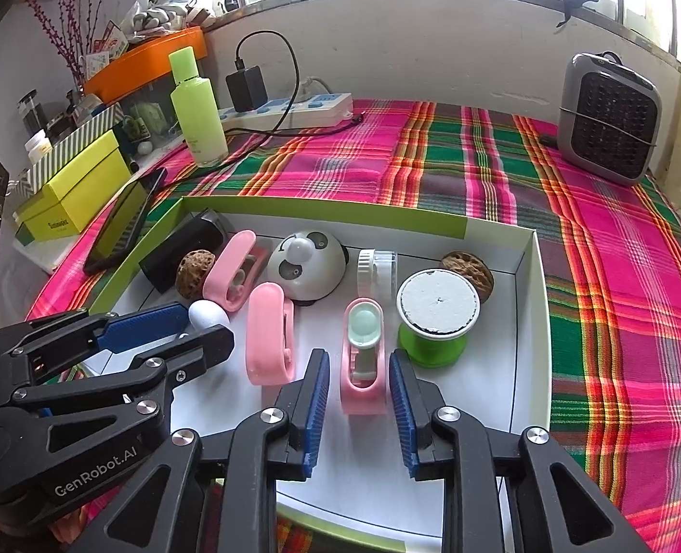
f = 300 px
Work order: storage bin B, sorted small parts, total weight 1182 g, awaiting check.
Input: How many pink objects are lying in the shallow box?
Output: Three
Input: closer one? pixel (215, 298) / the green spool near (436, 327)
Output: the green spool near (436, 327)
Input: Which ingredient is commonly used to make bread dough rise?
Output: Yeast
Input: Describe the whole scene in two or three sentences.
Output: A shallow white box with a green rim sits on a brightly coloured plaid cloth and holds an assortment of small items, including pink objects and a panda-faced object. Black gripper jaws with blue pads reach in from the bottom and left of the view. Behind the box are a power strip, a green bottle, a phone and a grey device with a dark grille.
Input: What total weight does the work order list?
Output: 1182 g
Input: please estimate depth for pixel (406, 296)
Output: 11.7 centimeters
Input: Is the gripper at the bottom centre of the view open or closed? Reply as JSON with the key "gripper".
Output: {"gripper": "open"}
